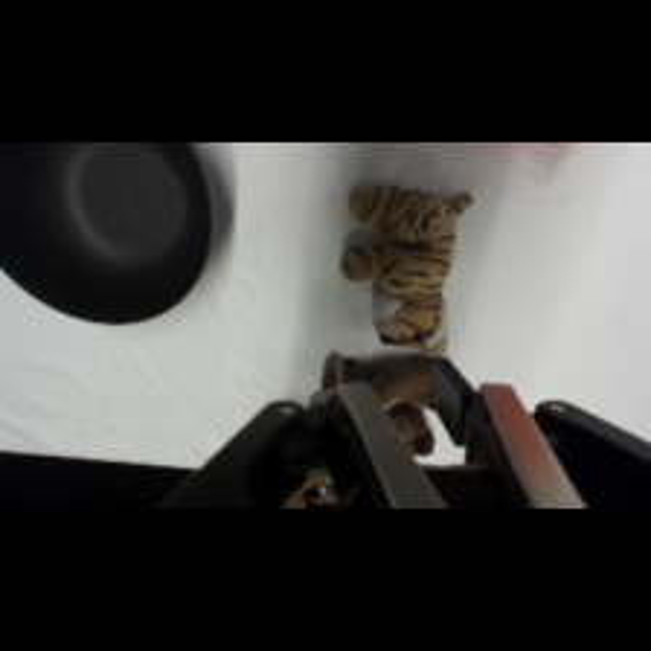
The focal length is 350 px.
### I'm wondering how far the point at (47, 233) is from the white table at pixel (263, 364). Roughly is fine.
About 21 cm, straight-line.

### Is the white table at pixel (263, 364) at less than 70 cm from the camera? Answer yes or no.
yes

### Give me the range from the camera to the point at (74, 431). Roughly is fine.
Depth: 39 cm.

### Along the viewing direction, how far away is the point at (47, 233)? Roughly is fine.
It's about 29 cm away.

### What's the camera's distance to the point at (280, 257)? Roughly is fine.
About 32 cm.

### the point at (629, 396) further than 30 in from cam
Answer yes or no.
no

